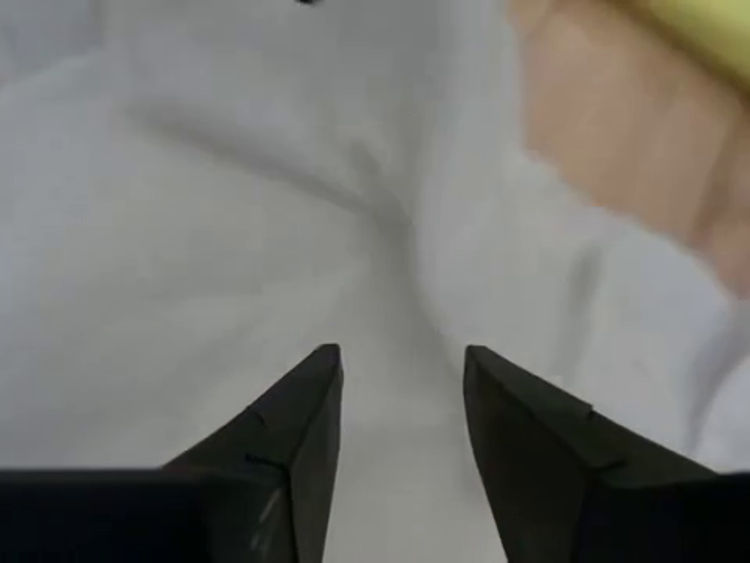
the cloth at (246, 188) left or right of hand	Left
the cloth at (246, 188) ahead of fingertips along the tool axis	10.7 centimetres
